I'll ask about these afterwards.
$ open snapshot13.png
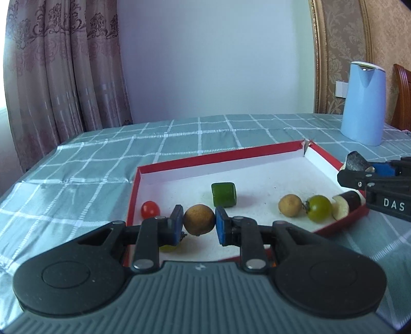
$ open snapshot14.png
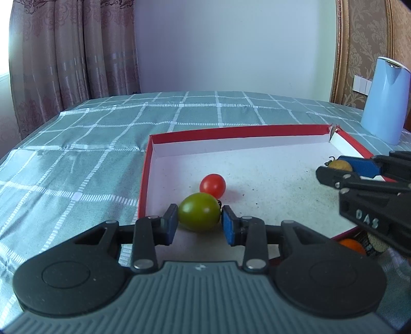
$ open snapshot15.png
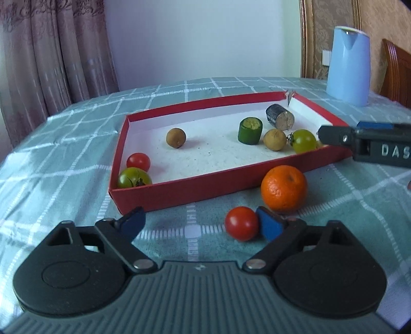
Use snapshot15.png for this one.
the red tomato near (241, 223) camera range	5.1 inches.
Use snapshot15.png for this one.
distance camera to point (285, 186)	5.8 inches.
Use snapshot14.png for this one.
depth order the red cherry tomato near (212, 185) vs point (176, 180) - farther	Point (176, 180).
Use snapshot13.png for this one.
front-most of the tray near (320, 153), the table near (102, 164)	The tray.
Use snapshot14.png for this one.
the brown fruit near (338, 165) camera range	6.1 inches.
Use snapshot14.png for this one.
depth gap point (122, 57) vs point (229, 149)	30.5 inches.
